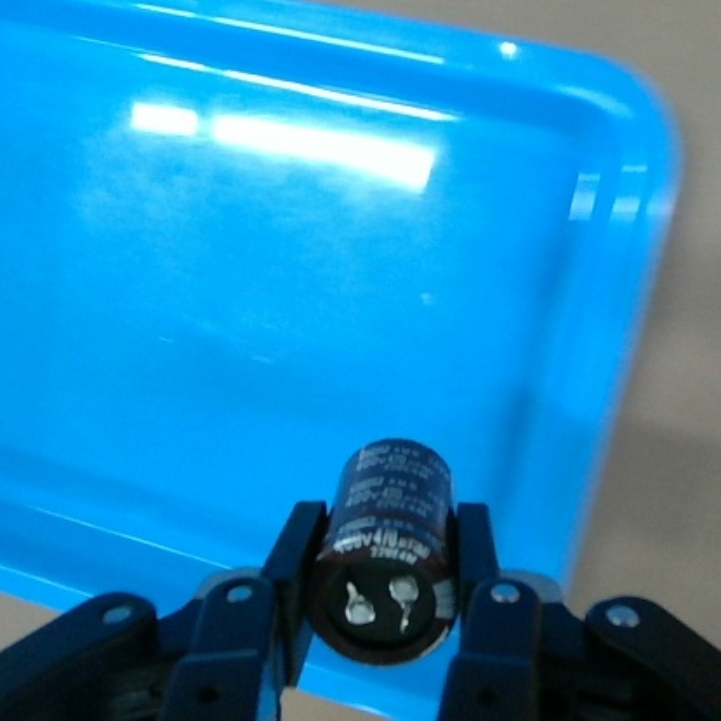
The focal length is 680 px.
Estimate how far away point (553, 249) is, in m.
0.26
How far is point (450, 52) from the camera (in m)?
0.23
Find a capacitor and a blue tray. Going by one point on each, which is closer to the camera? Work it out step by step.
Capacitor: at (381, 598), depth ≈ 12.1 cm
Blue tray: at (207, 238), depth ≈ 28.3 cm
Depths: 12.1 < 28.3
Answer: capacitor
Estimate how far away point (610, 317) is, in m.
0.24
